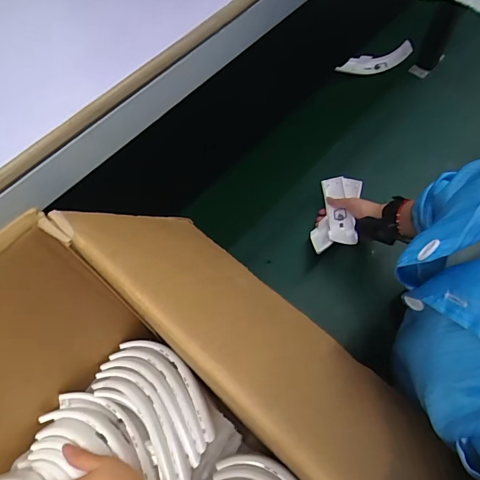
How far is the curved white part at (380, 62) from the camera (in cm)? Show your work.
Endpoints: (334, 71), (412, 45)
Real size ≈ 19.8 cm
Apparent size = √((412 − 334)² + (71 − 45)²) = 82 px
Focal length ≈ 390 px
Distance from the camera = focal length × real size / apparent size = 390 × 19.8 / 82 = 94.2 cm
